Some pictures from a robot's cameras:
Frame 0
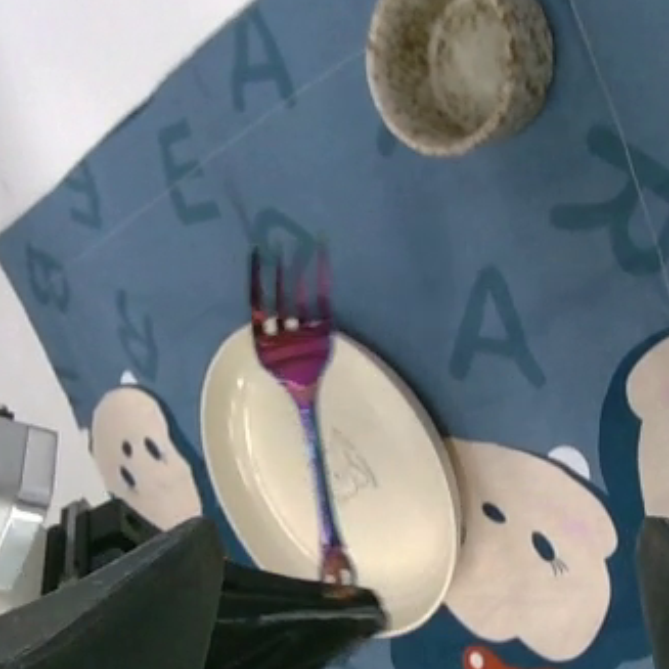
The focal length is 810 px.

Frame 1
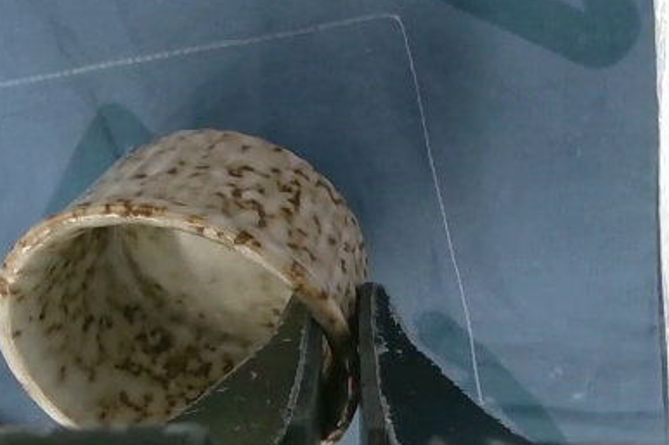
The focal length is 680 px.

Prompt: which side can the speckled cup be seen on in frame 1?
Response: left

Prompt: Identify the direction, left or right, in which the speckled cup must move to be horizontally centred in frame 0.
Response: left

